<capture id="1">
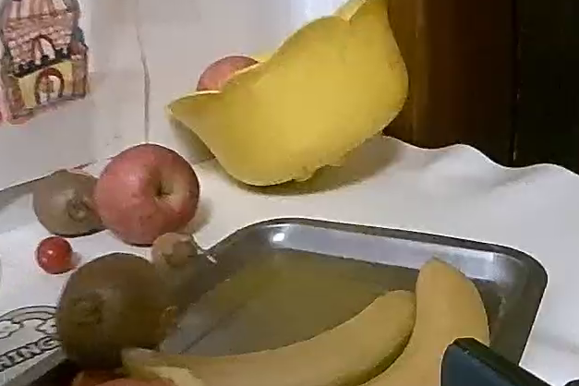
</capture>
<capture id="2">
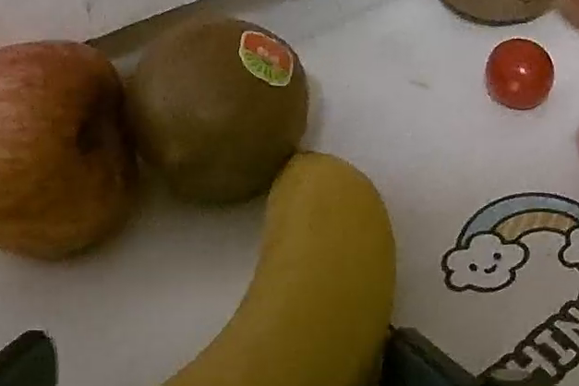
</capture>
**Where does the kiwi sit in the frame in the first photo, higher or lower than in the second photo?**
Lower.

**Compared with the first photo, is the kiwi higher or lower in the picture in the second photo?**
Higher.

